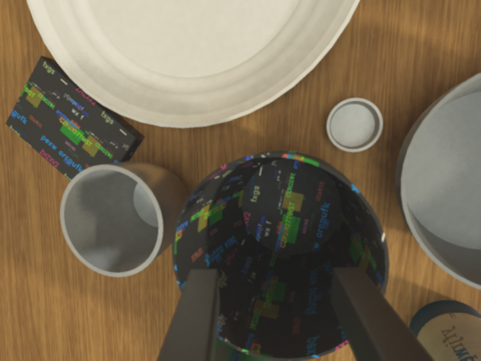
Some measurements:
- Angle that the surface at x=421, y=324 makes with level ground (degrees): 89
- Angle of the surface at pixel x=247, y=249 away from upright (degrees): 9
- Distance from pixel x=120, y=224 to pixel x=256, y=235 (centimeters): 9.3
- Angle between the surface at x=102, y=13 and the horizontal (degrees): 0
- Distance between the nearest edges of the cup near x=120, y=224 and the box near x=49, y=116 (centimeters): 1.2
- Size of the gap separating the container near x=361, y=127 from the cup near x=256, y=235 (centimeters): 1.3
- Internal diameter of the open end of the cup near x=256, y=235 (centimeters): 8.0
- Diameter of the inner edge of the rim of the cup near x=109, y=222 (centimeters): 5.7
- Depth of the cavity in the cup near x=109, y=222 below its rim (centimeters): 5.7
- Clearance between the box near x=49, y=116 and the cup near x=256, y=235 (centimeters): 7.8
